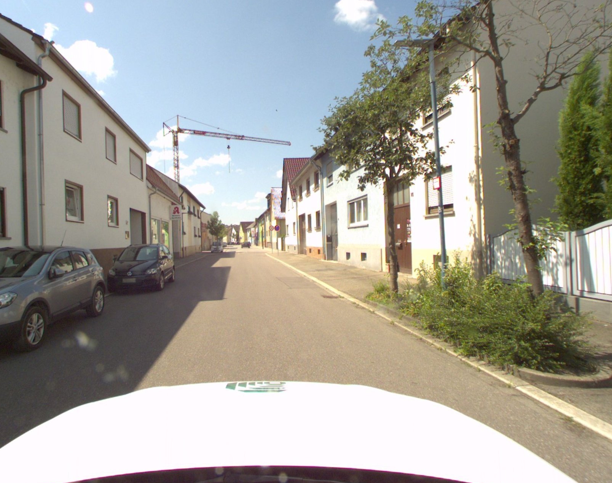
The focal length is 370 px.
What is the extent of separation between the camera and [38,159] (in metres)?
9.65

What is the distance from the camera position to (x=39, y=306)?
210 inches

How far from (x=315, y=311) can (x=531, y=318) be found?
4161mm

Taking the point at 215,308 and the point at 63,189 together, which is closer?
the point at 215,308

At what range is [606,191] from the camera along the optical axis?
7.52 meters

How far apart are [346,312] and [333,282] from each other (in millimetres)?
5428

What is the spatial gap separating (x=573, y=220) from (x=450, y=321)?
4.79 m

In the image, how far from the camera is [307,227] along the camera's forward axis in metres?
30.9

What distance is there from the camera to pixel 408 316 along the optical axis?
6.91m

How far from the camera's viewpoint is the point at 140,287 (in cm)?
1102

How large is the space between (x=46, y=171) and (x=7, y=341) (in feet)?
24.3

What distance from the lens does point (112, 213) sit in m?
16.4

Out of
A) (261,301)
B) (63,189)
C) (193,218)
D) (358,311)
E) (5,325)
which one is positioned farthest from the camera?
(193,218)

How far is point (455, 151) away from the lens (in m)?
10.4

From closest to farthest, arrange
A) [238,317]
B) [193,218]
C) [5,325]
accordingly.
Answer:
[5,325] → [238,317] → [193,218]

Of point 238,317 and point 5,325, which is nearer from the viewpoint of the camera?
point 5,325

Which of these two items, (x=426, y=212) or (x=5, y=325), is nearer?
(x=5, y=325)

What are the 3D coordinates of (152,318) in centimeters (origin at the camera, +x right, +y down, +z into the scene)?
(-322, 158, 727)

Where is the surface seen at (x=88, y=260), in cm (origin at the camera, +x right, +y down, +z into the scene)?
(-474, 41, 738)

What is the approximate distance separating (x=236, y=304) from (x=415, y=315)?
4.10 meters

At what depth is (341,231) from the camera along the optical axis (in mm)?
21093

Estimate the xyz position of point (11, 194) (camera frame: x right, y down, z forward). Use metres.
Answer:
(-7.86, -1.25, 8.78)

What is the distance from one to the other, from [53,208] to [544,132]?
44.2 ft
